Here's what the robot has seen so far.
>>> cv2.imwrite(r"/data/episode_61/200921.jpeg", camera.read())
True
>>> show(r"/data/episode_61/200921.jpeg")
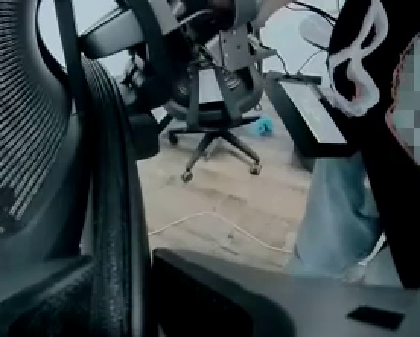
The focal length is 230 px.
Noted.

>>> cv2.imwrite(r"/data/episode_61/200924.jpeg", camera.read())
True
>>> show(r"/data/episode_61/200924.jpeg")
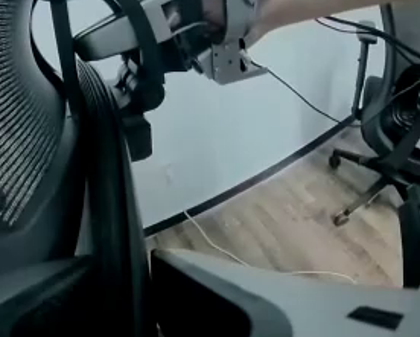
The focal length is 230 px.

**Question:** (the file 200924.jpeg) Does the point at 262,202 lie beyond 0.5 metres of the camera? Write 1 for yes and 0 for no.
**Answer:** 1

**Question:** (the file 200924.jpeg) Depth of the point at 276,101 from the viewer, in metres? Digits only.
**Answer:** 1.04

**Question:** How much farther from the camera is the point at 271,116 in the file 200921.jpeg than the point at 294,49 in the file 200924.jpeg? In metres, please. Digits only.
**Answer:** 0.75

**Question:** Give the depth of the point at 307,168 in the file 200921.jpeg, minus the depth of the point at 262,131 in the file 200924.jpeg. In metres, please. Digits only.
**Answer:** 0.24

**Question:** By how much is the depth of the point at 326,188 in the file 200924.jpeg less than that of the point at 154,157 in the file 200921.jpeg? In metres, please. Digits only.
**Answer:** 0.26

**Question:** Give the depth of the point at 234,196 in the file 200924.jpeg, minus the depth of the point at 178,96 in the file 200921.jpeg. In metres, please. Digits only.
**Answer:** 0.20

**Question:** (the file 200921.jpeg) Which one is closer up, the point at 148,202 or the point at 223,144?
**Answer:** point at 148,202

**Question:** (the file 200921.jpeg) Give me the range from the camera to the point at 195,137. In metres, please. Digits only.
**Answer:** 1.61

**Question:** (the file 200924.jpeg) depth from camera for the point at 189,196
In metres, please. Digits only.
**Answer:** 1.08

